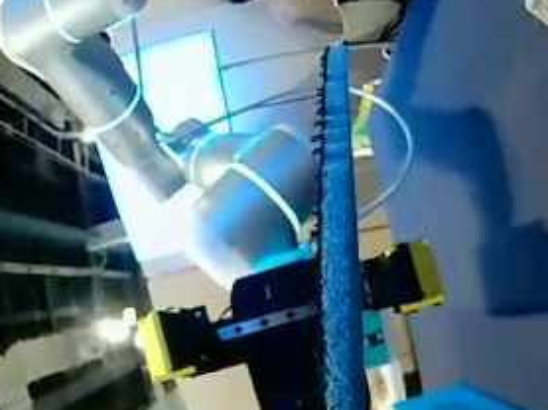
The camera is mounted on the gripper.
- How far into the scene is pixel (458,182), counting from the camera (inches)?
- 22.2 in
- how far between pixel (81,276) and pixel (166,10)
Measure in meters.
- 4.286 m
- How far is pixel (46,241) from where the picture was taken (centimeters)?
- 500.0 cm
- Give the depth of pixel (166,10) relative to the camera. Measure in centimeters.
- 247.5 cm
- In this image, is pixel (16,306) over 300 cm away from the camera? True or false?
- True
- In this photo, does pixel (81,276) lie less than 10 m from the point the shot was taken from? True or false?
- True
